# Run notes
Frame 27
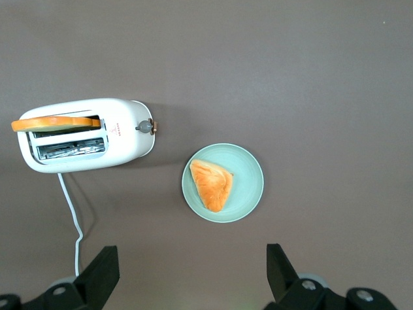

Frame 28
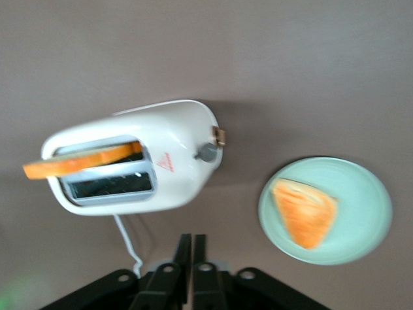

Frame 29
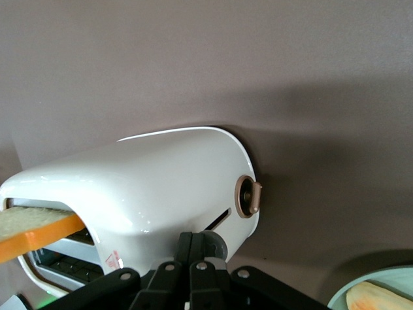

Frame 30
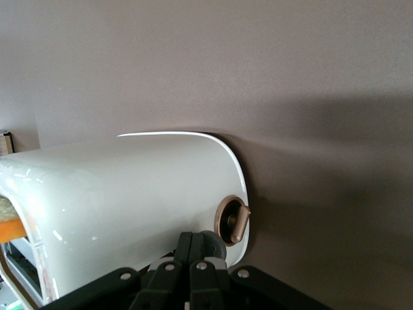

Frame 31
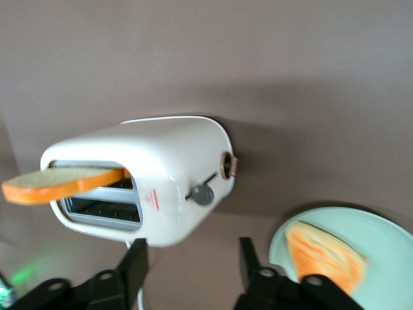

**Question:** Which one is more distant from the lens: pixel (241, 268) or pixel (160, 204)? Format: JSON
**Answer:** {"estimate": "pixel (160, 204)"}

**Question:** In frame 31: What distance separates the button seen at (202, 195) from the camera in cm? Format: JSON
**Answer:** {"estimate_cm": 26.2}

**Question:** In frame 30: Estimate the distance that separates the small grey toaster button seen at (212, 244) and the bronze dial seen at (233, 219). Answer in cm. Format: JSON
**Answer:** {"estimate_cm": 4.5}

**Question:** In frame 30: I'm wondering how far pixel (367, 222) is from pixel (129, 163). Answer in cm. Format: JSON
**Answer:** {"estimate_cm": 16.9}

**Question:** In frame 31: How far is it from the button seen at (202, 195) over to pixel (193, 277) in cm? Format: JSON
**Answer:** {"estimate_cm": 31.5}

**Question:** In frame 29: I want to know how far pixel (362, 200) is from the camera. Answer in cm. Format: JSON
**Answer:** {"estimate_cm": 22.1}

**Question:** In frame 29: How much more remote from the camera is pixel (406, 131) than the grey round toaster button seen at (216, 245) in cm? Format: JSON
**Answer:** {"estimate_cm": 4.2}

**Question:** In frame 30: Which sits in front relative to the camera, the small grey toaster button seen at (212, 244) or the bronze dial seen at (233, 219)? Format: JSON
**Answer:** {"estimate": "small grey toaster button"}

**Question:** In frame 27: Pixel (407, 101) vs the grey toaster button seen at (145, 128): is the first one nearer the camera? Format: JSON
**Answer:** {"estimate": false}

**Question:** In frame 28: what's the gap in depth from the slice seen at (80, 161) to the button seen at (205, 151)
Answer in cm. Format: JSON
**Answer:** {"estimate_cm": 4.6}

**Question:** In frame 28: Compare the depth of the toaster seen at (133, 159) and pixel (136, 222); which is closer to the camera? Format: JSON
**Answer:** {"estimate": "toaster seen at (133, 159)"}

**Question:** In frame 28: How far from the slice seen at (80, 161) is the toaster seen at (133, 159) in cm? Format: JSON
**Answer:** {"estimate_cm": 7.1}

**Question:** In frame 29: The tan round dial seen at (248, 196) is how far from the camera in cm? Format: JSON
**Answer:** {"estimate_cm": 23.2}

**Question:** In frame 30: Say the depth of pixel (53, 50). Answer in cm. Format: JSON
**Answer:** {"estimate_cm": 47.0}

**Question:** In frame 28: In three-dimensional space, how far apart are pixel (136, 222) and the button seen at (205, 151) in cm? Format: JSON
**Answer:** {"estimate_cm": 31.6}

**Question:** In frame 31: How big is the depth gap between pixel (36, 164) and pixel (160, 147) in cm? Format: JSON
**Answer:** {"estimate_cm": 36.4}

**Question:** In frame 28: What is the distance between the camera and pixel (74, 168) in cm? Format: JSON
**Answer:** {"estimate_cm": 26.2}

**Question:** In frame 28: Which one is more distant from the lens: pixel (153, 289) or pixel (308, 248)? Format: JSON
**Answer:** {"estimate": "pixel (308, 248)"}

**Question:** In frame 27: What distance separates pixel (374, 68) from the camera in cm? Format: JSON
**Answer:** {"estimate_cm": 59.4}

